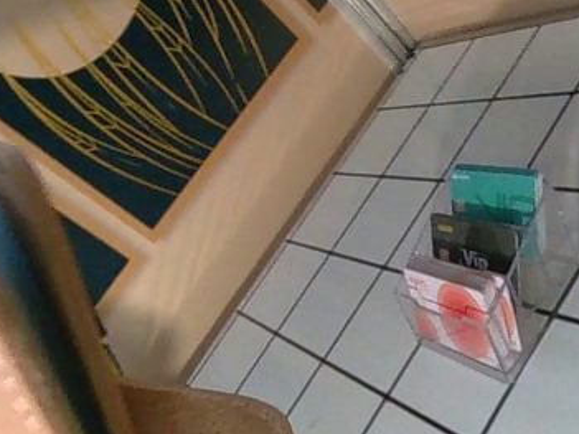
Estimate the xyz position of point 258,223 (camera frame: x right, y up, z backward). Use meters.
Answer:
(-0.039, -0.009, -0.851)

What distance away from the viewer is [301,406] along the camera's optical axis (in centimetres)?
55.1

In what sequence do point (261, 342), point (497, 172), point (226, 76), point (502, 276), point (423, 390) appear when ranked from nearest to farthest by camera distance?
point (502, 276)
point (497, 172)
point (423, 390)
point (261, 342)
point (226, 76)

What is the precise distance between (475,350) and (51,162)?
20.54 inches

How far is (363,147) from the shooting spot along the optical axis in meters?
0.773

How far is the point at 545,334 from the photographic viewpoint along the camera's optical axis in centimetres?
40.4

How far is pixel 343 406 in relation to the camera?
0.510 m

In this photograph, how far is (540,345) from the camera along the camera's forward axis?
40.1 cm

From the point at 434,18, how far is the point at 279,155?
0.262 m

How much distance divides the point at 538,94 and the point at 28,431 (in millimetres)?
578

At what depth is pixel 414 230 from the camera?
1.931ft

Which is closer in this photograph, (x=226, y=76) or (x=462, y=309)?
(x=462, y=309)

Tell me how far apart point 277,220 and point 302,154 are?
0.093 metres

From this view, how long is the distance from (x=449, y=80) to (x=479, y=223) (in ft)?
1.089

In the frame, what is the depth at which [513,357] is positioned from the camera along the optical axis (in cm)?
40.3

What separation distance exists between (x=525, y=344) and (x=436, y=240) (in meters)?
0.105

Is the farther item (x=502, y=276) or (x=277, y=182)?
(x=277, y=182)

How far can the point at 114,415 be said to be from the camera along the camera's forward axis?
0.084 meters

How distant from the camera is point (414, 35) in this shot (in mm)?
880

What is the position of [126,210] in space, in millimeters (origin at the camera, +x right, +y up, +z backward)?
(-187, 7, -781)

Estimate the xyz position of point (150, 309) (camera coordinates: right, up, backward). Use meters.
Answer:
(-0.165, -0.112, -0.801)

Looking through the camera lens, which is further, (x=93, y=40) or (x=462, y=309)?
(x=93, y=40)

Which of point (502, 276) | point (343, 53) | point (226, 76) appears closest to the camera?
point (502, 276)
